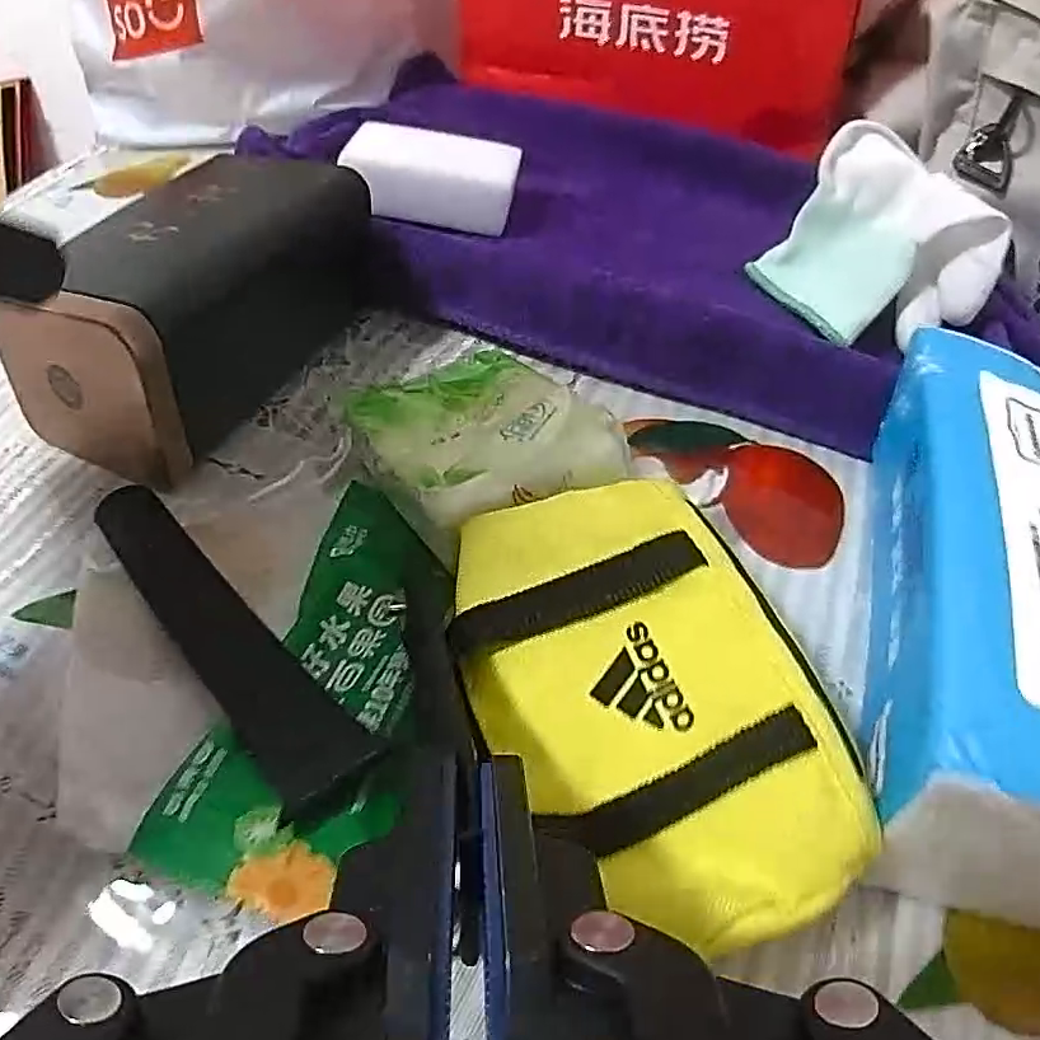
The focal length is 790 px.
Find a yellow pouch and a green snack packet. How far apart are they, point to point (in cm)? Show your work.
Yellow pouch: at (654, 692), depth: about 15.3 cm
Green snack packet: at (488, 434), depth: about 19.6 cm
Offset in the image plane: about 6.7 cm
Depth offset = 19.6 - 15.3 = 4.3 cm
Distance = sqrt(offset in the image plane^2 + depth offset^2) = sqrt(6.7^2 + 4.3^2) = 8.0 cm
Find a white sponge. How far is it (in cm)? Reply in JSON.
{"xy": [434, 172], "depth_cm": 31.3}
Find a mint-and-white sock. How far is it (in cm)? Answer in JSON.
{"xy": [871, 254], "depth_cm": 27.0}
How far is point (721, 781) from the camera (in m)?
0.14
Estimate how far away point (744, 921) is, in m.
0.12
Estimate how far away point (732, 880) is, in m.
0.12
